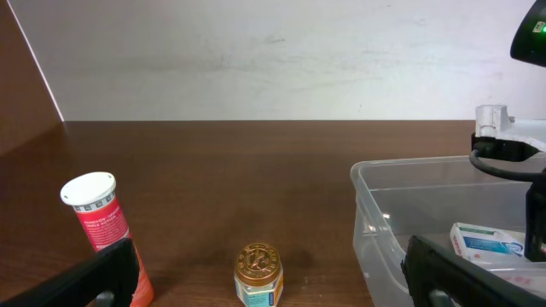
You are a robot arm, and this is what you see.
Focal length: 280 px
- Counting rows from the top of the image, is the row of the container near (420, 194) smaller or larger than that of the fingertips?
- smaller
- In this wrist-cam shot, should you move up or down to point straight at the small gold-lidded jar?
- down
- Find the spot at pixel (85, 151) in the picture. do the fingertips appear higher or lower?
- lower
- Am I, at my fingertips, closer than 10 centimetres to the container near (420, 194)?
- no
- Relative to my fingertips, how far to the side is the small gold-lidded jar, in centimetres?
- 1.2 centimetres left
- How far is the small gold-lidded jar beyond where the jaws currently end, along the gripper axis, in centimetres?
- 10.0 centimetres
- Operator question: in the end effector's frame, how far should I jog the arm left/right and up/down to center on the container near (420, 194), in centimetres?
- 16.6 centimetres right, 10.7 centimetres down
